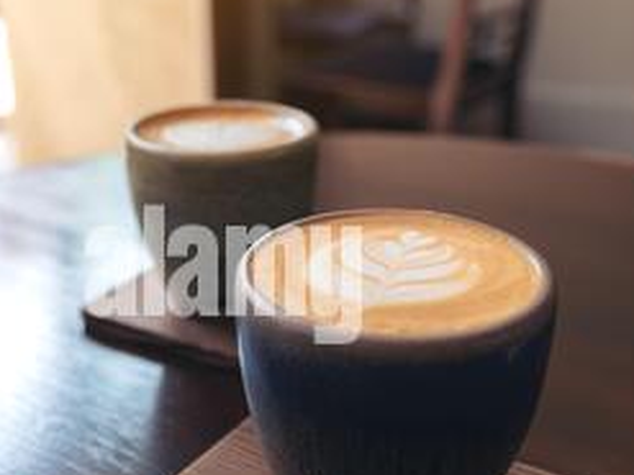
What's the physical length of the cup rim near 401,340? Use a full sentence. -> End to end, the cup rim near 401,340 spans about 81 millimeters.
